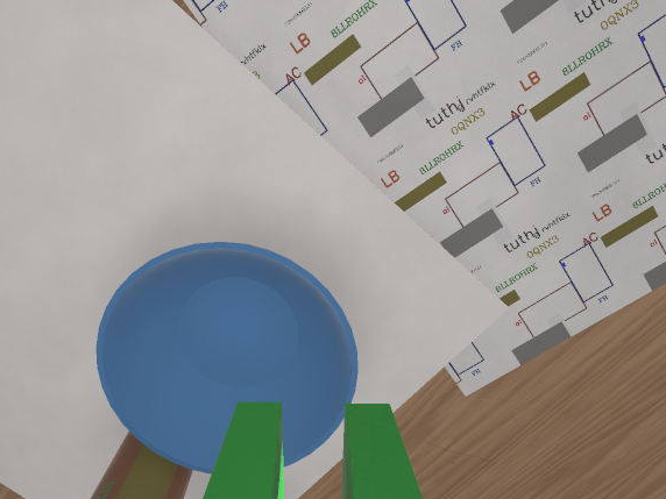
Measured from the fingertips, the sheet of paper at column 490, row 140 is 205 mm away.
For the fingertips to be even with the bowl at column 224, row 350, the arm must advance 166 mm.
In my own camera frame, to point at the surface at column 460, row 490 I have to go down.
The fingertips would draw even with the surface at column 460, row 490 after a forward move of 166 mm.
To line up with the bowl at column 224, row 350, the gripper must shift left.
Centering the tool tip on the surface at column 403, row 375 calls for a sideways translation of 54 mm to the right.
